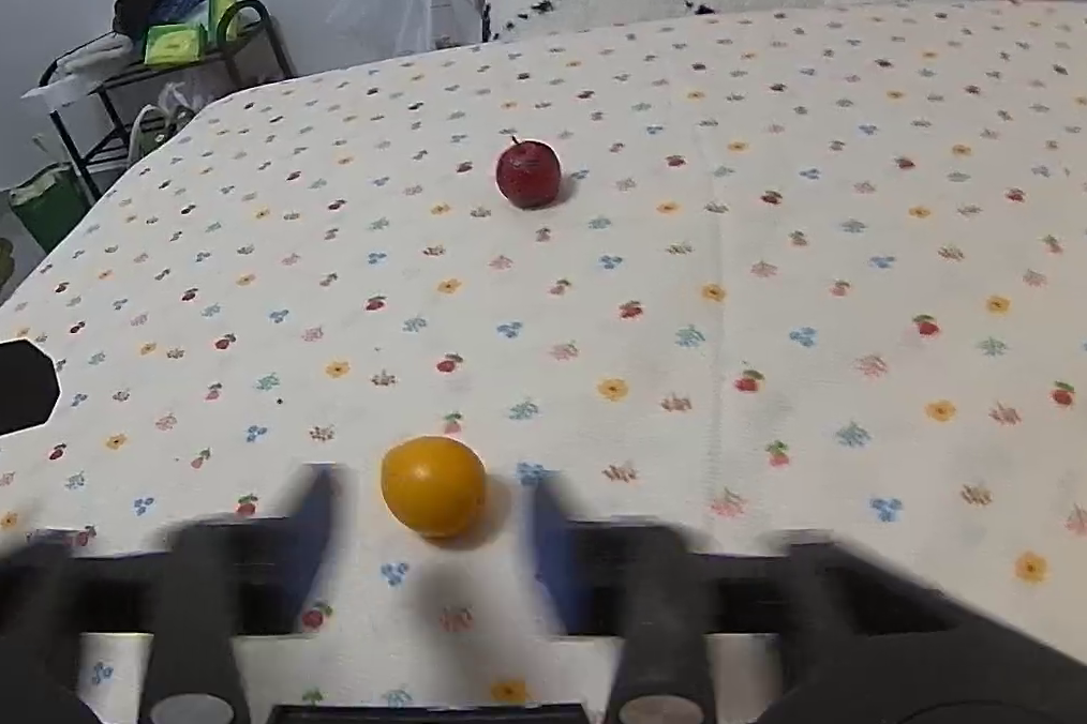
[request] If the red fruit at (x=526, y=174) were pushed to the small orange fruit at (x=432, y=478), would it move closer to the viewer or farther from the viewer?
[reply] Closer.
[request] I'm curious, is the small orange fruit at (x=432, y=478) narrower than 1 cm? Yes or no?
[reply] No.
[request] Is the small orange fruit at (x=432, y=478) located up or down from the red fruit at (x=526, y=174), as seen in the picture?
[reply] Down.
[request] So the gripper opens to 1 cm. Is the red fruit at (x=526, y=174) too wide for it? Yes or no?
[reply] Yes.
